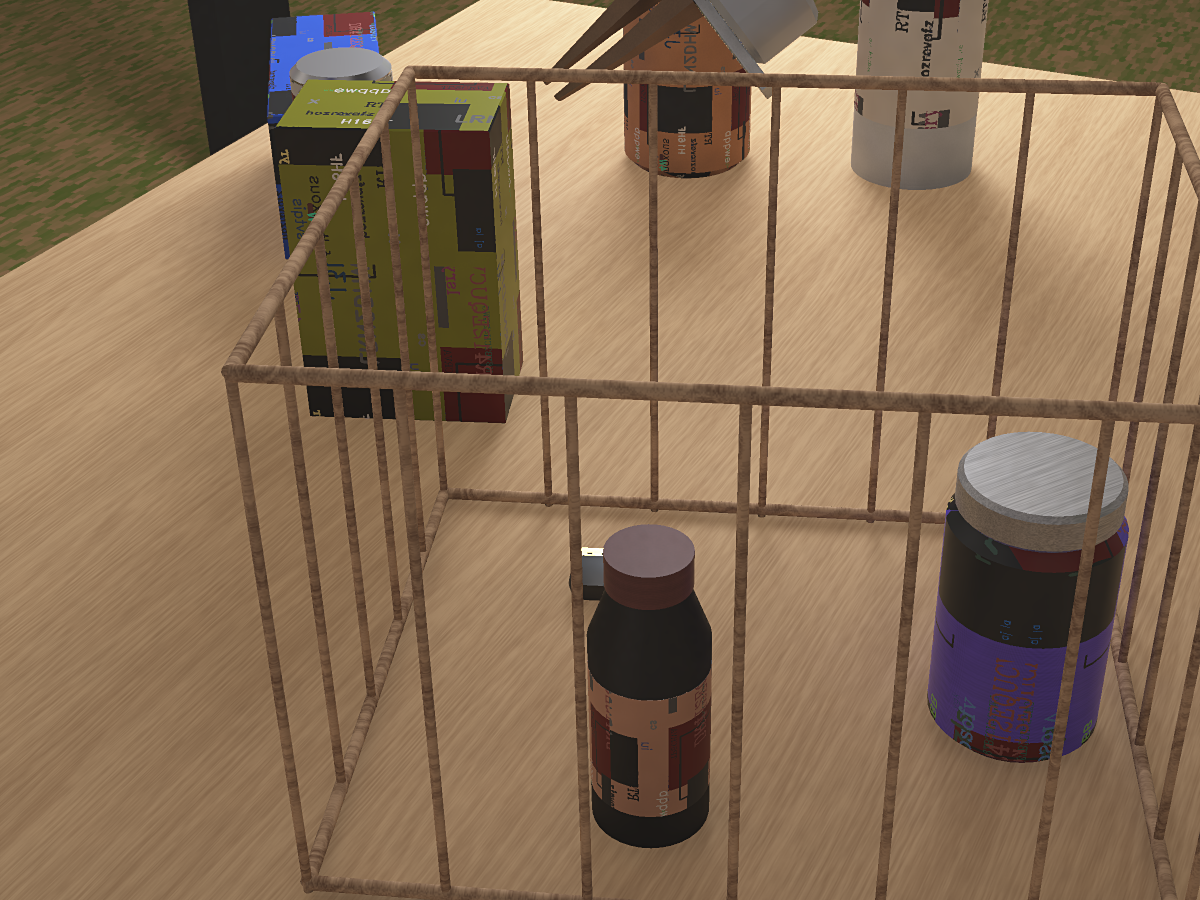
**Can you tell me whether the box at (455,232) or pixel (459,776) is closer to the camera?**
pixel (459,776)

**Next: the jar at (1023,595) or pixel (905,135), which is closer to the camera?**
the jar at (1023,595)

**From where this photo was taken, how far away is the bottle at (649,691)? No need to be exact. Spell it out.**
five hundred seventy-eight millimetres

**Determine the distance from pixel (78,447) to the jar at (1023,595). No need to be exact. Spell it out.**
four hundred seventy-one millimetres

